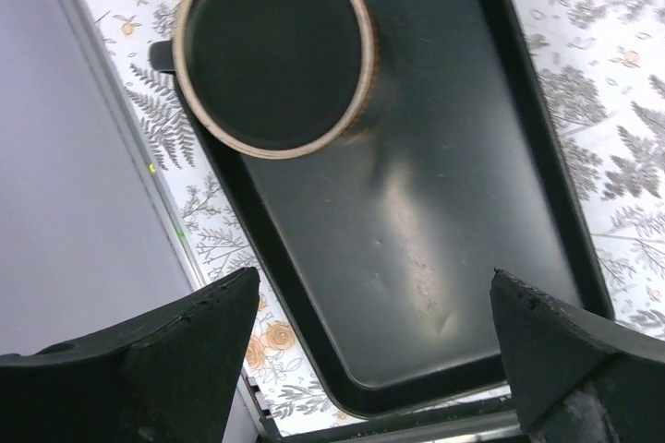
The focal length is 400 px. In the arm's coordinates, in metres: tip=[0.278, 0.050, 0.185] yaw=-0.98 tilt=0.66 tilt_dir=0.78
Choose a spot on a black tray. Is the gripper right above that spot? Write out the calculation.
Black tray: pixel (385, 219)
Spot straight below the gripper: (405, 201)
Offset right in the image ≈ -0.016 m
Offset up in the image ≈ -0.015 m
Image right, in the arm's axes = (cos(yaw), sin(yaw)) = (cos(-0.98), sin(-0.98)) = (0.557, -0.830)
Image up, in the arm's axes = (-sin(yaw), cos(yaw)) = (0.830, 0.557)
Move = offset right × image right + offset up × image up = -0.016 × (0.557, -0.830) + (-0.015) × (0.830, 0.557) = (-0.021, 0.005) m
Goal = tip + move = (0.278, 0.050) + (-0.021, 0.005) = (0.257, 0.055) m
Length of the move = √((-0.021)² + 0.005²) = 0.022 m
Lined up (within 0.02 m)? 0.022 ≥ 0.02, so no
